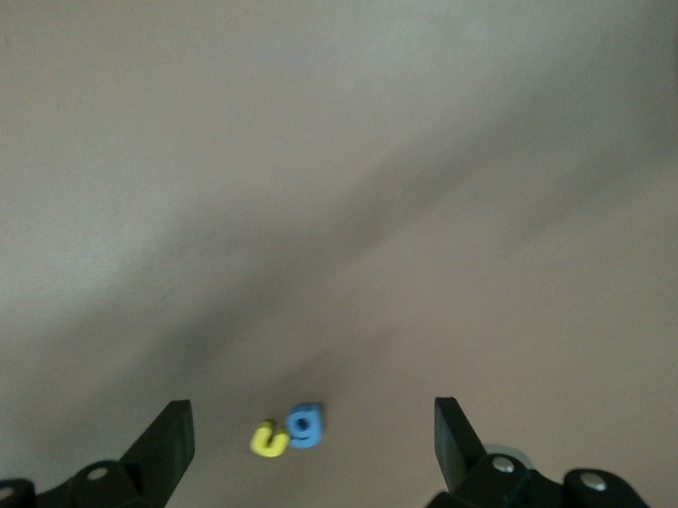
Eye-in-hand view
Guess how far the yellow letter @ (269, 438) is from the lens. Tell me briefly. Roughly 31.0 cm from the viewpoint.
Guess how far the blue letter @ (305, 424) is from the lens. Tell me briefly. Roughly 30.8 cm from the viewpoint.
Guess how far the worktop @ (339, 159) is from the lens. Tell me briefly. Roughly 25.6 cm from the viewpoint.
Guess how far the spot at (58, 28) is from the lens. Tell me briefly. Roughly 23.3 cm from the viewpoint.
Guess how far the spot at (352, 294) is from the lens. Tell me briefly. Roughly 28.1 cm from the viewpoint.
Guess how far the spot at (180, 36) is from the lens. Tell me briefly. Roughly 23.5 cm from the viewpoint.
